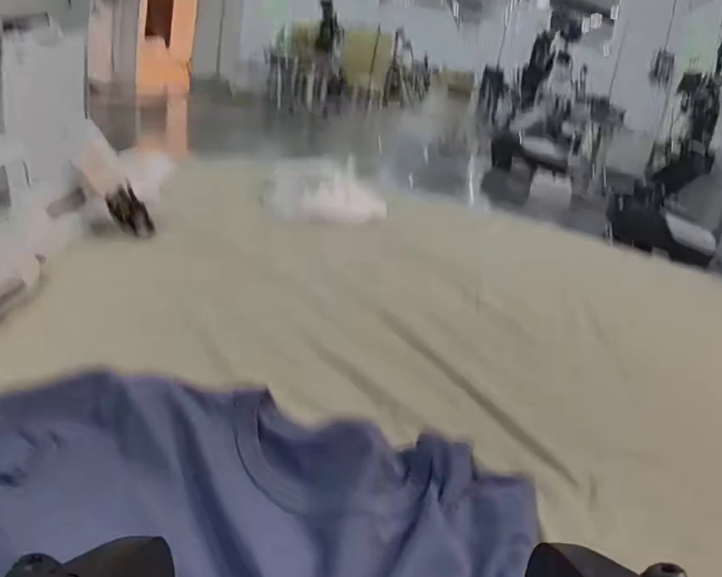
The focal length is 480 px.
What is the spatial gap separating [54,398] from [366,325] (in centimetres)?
34.3

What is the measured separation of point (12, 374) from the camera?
1.252 feet

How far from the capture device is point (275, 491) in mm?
309

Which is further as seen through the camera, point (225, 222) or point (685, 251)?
point (685, 251)

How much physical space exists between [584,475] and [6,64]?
100.67 inches

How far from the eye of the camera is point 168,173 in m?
0.991

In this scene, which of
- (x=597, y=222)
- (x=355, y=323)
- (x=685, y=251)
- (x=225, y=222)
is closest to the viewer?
(x=355, y=323)

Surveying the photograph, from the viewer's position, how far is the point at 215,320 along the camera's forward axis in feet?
1.698

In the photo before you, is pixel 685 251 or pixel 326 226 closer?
pixel 326 226

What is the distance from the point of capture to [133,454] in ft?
1.024

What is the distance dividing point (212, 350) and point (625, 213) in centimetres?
270.6

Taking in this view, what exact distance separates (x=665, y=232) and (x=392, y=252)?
2.341 metres

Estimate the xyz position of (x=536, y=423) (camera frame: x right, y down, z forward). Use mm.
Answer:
(175, 131, 439)

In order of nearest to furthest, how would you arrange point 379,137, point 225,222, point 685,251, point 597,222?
point 225,222 < point 685,251 < point 597,222 < point 379,137

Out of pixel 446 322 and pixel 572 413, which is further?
pixel 446 322

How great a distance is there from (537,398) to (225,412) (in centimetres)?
31.9

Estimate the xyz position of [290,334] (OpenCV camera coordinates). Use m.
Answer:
(-0.077, 0.050, 0.515)

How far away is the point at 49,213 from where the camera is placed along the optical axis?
658 millimetres

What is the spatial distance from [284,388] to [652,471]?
0.378 metres

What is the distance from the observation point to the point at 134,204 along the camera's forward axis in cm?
70.1

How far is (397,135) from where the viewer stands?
4.959m

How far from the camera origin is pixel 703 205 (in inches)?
132.32

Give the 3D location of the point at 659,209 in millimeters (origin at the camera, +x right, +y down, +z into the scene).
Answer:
(1770, -514, 2469)
